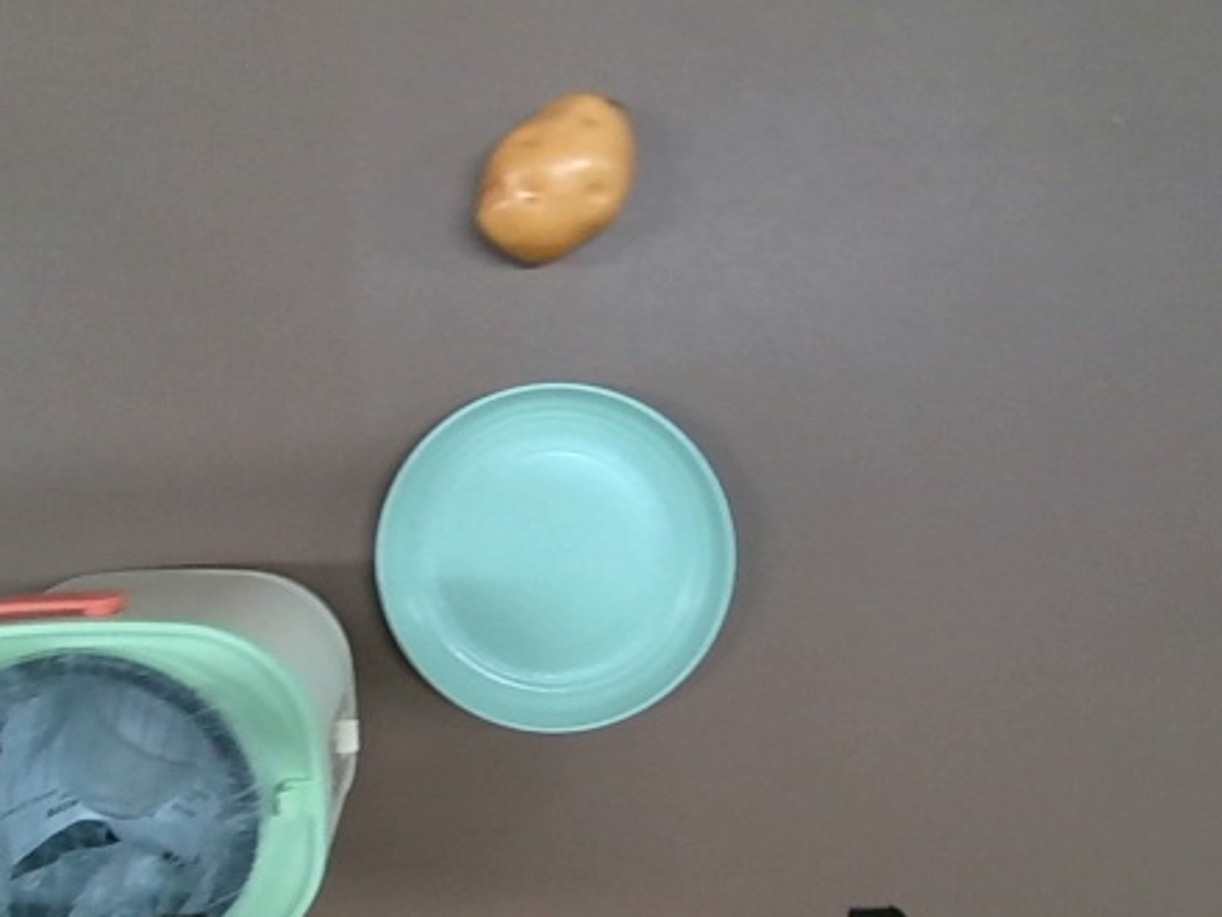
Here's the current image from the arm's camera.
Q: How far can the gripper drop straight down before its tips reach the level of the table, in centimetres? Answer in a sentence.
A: The tips are 47.0 centimeters up.
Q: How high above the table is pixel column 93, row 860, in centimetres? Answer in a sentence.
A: Its height is 17.9 centimeters.
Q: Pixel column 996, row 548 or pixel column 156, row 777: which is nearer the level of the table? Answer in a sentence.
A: It's pixel column 996, row 548.
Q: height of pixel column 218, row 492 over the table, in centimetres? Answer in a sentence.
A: Its height is 0.0 centimeters.
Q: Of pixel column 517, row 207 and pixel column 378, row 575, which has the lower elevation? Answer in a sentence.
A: It's pixel column 378, row 575.
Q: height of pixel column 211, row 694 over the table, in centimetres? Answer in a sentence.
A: Its height is 17.6 centimeters.
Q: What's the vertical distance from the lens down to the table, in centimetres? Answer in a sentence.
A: It's 61.4 centimeters up.
